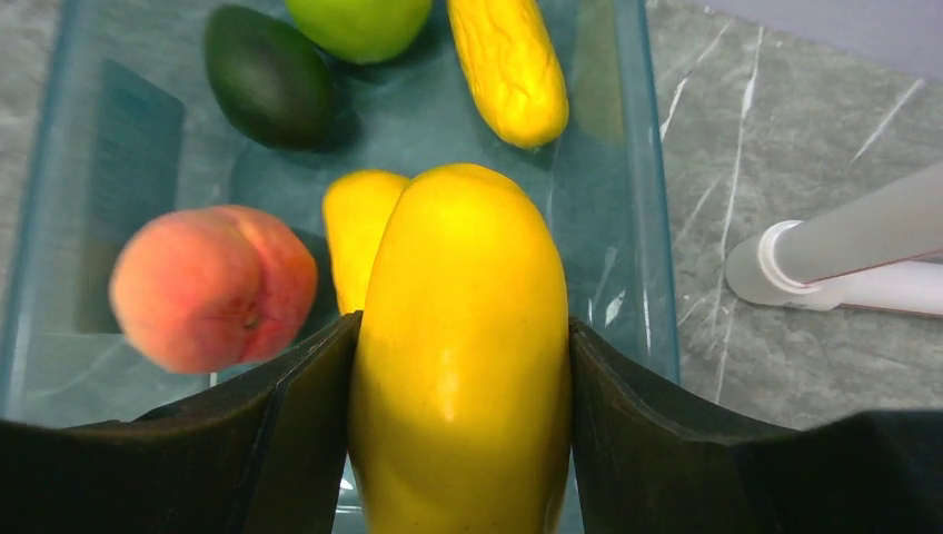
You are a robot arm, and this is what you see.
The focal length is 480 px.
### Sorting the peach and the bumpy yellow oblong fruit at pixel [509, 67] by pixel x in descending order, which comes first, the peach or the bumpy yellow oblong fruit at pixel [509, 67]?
the bumpy yellow oblong fruit

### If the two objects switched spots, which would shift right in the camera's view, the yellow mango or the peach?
the peach

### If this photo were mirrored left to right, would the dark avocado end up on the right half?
yes

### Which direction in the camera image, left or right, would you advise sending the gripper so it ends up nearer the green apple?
left

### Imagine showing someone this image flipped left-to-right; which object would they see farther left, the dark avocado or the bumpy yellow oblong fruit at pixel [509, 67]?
the bumpy yellow oblong fruit

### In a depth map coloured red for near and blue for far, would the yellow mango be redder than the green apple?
yes

